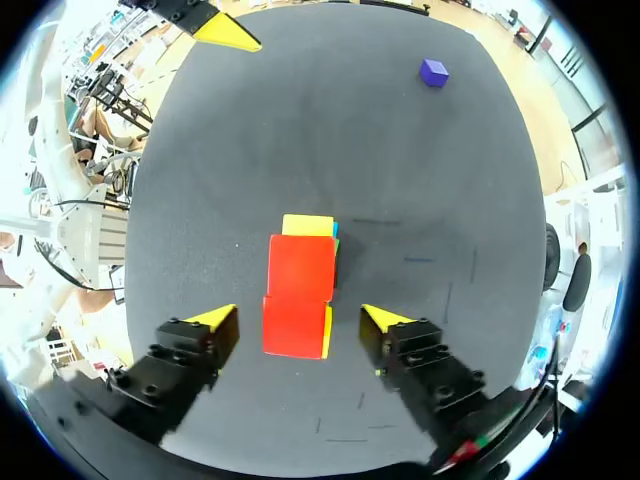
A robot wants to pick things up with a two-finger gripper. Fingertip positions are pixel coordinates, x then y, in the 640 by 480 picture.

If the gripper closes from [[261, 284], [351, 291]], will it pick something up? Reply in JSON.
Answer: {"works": true}

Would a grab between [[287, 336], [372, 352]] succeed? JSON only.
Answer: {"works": false, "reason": "finger_hits_object"}

